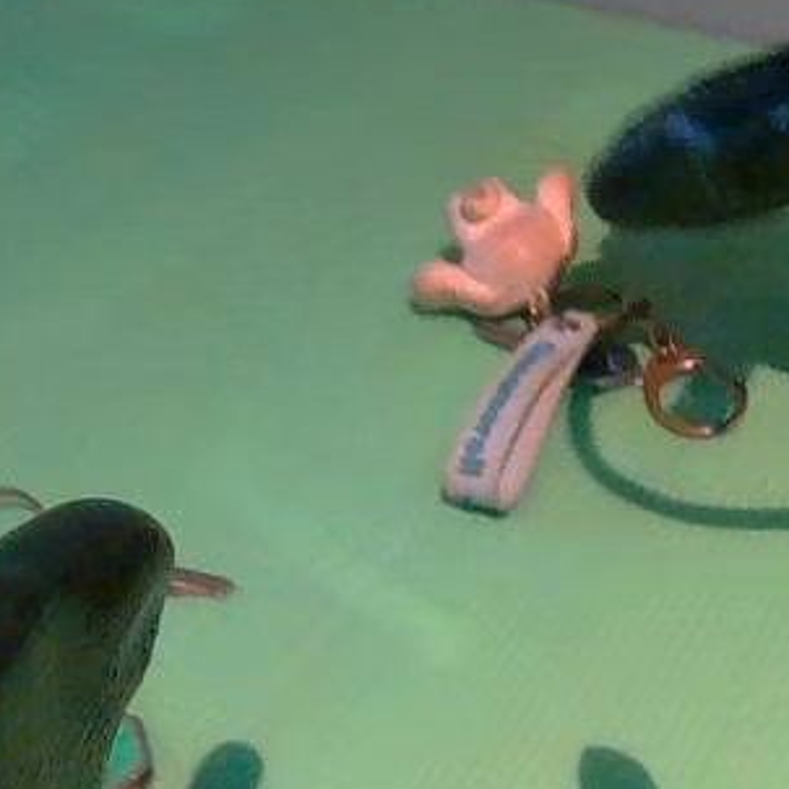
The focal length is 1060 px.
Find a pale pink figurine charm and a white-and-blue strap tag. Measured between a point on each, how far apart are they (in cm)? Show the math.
Pale pink figurine charm: pixel (506, 248), depth ≈ 27.2 cm
White-and-blue strap tag: pixel (511, 410), depth ≈ 24.3 cm
Difference in the image plane ≈ 4.3 cm
Depth difference = 27.2 - 24.3 = 2.9 cm
Distance = sqrt(difference in the image plane^2 + depth difference^2) = sqrt(4.3^2 + 2.9^2) = 5.2 cm
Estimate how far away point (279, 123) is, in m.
0.35
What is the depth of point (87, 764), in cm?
8.5
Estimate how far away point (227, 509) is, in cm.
24.0
